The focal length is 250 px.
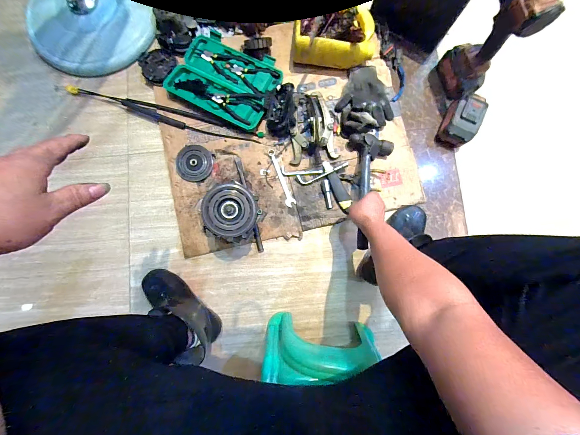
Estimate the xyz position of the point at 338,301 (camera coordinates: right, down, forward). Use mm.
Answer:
(133, 232, 685)

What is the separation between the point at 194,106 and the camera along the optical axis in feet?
2.460

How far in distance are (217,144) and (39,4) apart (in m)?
0.745

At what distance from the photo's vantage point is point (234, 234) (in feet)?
1.682

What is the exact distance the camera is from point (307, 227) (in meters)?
0.698

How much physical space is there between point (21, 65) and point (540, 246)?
1.529 m

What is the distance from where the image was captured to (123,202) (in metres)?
0.725

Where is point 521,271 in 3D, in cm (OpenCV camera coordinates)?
(36.9, 8.6, 39.6)

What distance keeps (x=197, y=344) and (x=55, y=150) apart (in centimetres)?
46.7

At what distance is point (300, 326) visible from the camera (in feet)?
2.192

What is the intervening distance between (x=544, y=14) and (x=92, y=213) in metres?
1.118

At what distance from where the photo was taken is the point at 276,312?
0.679 meters

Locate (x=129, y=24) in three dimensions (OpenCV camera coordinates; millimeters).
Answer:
(-521, -628, 808)

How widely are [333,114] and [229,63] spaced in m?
0.348

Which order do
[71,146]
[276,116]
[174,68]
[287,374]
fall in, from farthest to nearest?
[174,68], [276,116], [287,374], [71,146]

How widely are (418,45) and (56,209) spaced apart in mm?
973

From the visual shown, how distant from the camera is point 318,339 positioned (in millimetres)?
664

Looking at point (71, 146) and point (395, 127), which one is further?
point (395, 127)

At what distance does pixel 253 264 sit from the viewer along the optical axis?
0.699 m

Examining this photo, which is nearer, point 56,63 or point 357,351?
point 357,351

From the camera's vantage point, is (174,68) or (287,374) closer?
(287,374)

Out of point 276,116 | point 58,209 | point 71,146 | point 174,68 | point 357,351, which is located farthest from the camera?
point 174,68

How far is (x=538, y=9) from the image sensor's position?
0.483 meters
